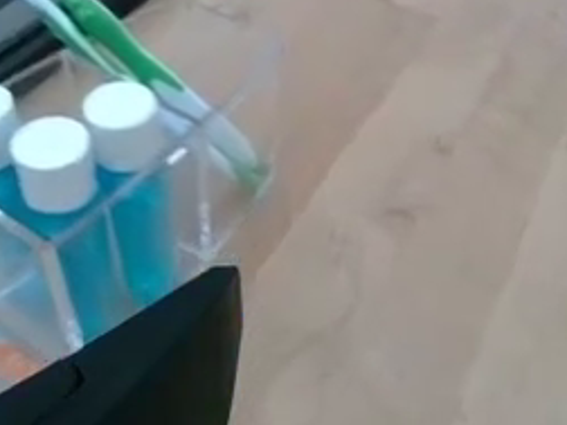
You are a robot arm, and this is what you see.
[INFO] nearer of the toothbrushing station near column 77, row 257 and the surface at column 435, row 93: toothbrushing station near column 77, row 257
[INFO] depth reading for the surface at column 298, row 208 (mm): 330
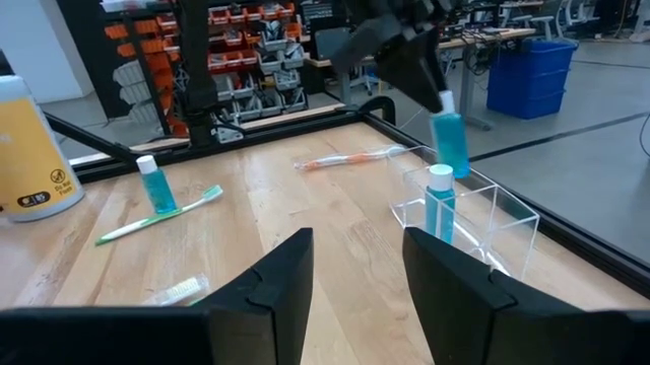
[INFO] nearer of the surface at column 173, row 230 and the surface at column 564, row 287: surface at column 564, row 287
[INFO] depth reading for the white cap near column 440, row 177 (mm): 328
